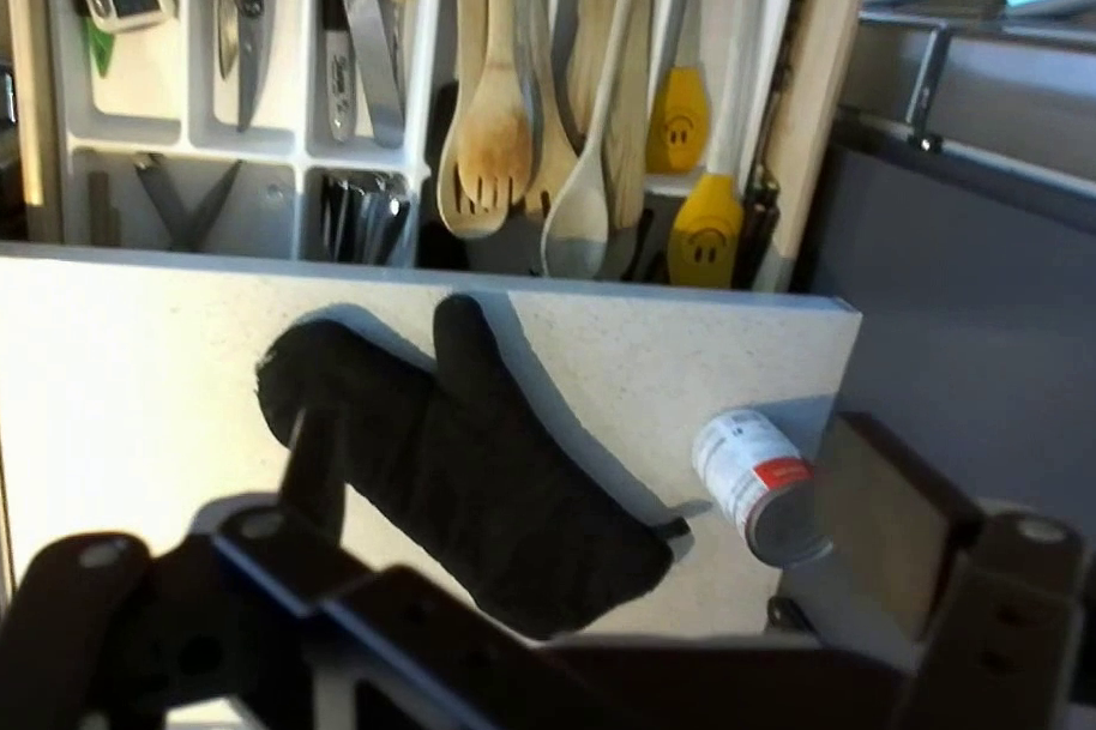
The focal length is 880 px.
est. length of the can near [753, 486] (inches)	5.0
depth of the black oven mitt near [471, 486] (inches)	26.1
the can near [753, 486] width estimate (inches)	2.8
